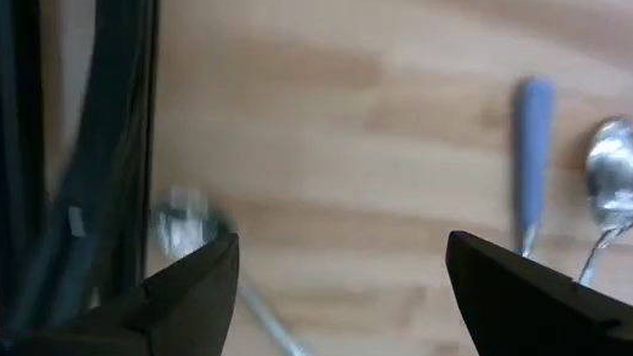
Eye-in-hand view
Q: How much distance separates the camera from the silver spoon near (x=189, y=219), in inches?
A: 8.7
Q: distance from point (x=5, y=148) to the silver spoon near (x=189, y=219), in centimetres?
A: 9.6
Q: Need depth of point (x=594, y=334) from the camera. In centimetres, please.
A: 5.9
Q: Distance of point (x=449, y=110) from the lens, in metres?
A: 0.214
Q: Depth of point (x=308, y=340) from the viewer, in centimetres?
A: 25.9
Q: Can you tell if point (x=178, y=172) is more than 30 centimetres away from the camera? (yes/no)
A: No
